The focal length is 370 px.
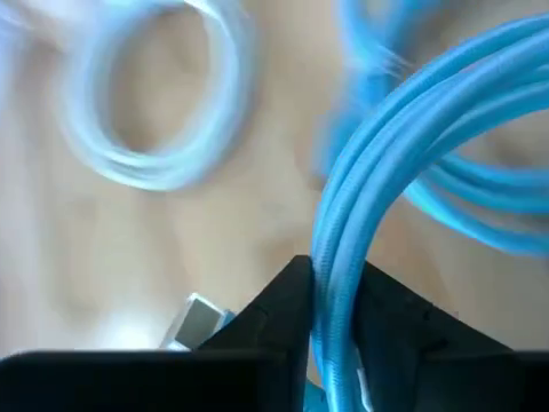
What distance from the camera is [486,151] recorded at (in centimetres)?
17.1

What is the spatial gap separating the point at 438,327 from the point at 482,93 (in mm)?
56

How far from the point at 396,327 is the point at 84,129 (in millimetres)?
272

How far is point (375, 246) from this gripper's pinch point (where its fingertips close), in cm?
8.6

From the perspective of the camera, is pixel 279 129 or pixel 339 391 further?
pixel 279 129

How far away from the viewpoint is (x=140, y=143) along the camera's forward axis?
27.0 cm

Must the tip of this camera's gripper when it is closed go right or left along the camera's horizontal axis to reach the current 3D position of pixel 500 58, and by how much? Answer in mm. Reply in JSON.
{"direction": "right", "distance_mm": 37}

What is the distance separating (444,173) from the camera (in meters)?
0.158

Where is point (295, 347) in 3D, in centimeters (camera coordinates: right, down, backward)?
(0.4, 2.5, -6.4)

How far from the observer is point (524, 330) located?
153mm

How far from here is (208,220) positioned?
23.4 cm

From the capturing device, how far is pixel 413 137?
86 mm

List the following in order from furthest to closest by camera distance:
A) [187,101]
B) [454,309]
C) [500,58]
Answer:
[187,101], [454,309], [500,58]

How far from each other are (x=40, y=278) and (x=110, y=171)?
10.4 centimetres

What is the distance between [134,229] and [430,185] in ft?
0.633

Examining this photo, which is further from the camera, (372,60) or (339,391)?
(372,60)

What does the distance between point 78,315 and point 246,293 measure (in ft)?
0.445

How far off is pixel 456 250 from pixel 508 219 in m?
0.026

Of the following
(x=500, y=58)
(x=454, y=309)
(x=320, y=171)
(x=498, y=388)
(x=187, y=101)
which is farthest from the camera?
(x=187, y=101)

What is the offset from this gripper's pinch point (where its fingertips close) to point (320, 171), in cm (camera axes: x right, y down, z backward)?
(0.9, -4.0, -9.8)

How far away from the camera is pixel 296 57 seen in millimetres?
226

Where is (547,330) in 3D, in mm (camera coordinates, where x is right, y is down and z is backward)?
(117, 53, -150)

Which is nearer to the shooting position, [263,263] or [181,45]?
[263,263]

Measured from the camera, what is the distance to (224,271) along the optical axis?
0.731ft

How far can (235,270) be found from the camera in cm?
22.0

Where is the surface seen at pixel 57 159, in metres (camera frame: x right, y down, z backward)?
(-0.173, -0.037, -0.306)

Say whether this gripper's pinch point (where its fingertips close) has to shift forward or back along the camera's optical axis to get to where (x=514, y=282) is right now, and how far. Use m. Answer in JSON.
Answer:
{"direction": "forward", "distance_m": 0.049}
